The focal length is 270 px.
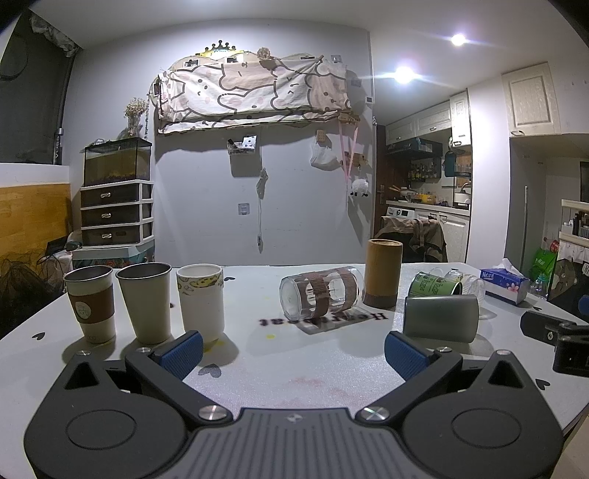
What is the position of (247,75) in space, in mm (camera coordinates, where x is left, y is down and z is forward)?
(224, -924, 1069)

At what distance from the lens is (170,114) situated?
1049 millimetres

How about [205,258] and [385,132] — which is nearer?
[205,258]

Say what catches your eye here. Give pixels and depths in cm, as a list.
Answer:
- dark grey cup (441,319): 34.0 cm
- brown bamboo cup (383,272): 47.1 cm
- white table (280,361): 32.5 cm
- green cup (436,285): 41.2 cm

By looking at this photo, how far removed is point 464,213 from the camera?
1881 millimetres

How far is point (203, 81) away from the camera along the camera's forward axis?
104.8 centimetres

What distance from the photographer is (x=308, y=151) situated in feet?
4.035

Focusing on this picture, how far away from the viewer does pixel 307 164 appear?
1.247 m

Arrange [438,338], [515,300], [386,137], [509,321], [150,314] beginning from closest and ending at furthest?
1. [150,314]
2. [438,338]
3. [509,321]
4. [515,300]
5. [386,137]

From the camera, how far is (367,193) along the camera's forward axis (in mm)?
1288

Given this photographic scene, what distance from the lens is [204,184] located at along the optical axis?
1211 millimetres

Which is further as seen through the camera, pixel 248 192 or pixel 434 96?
pixel 434 96

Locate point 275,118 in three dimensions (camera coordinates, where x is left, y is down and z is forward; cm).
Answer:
(8.6, -68.9, 113.5)

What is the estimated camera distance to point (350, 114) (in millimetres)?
1165

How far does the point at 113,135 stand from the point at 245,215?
84.5cm

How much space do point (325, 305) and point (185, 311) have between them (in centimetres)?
20.6

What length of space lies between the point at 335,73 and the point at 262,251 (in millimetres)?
975

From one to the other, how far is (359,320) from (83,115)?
5.423ft
